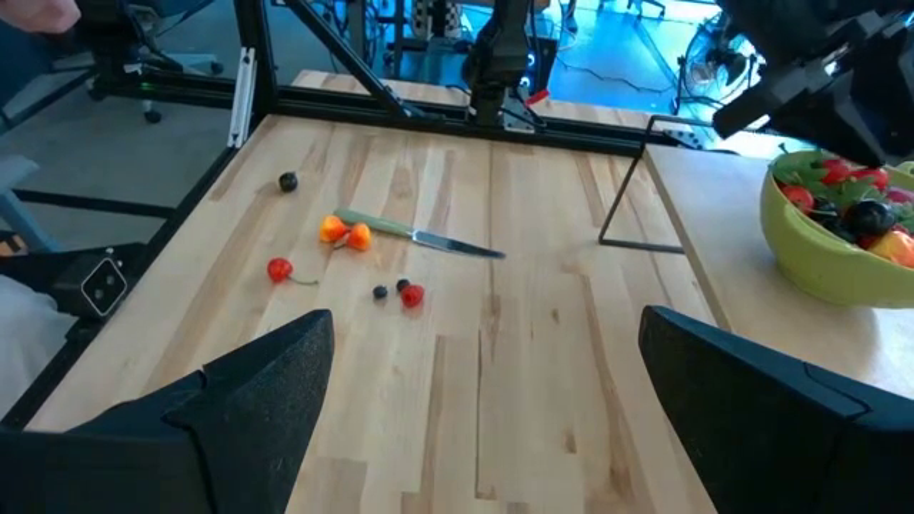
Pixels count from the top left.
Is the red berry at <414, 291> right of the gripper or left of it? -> left
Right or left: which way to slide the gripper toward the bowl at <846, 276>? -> right
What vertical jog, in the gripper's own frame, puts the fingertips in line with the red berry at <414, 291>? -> down 0.152 meters
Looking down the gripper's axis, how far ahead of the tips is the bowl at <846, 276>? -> ~0.181 meters
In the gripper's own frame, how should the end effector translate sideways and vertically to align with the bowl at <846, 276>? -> right 0.245 meters and down 0.062 meters
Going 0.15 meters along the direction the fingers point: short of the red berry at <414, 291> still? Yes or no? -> yes
